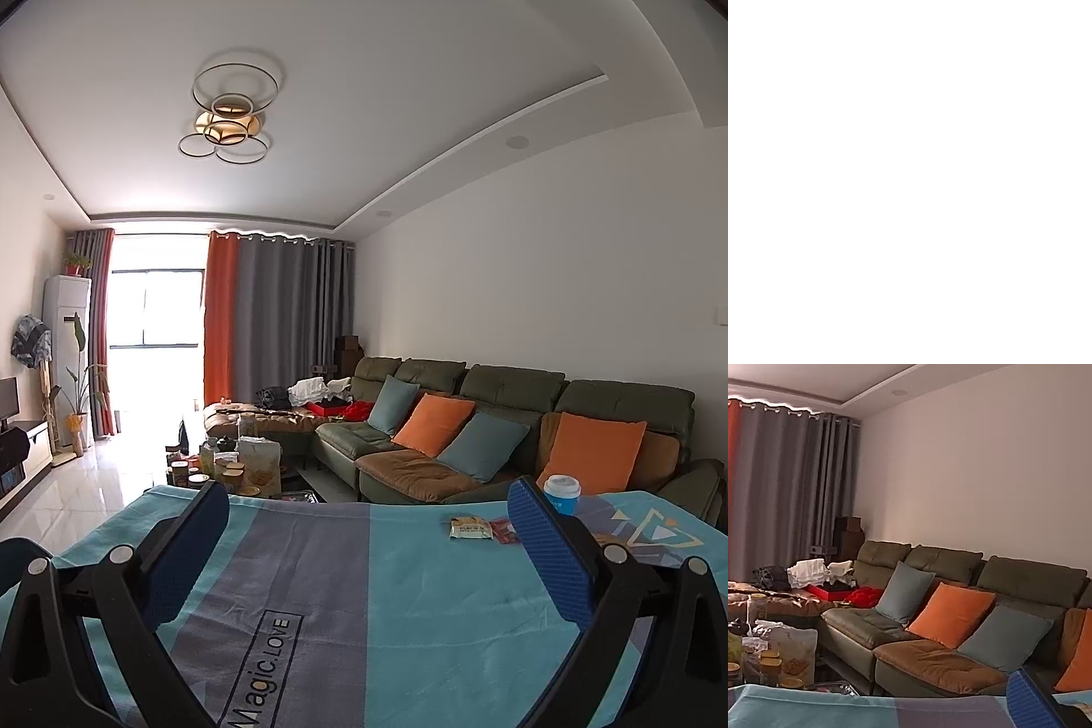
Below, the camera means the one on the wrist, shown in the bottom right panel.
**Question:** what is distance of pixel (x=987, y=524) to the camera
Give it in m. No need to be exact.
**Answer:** 2.53 m

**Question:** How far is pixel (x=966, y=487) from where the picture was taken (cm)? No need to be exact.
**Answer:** 273 cm

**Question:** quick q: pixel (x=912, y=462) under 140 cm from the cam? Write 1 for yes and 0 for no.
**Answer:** 0

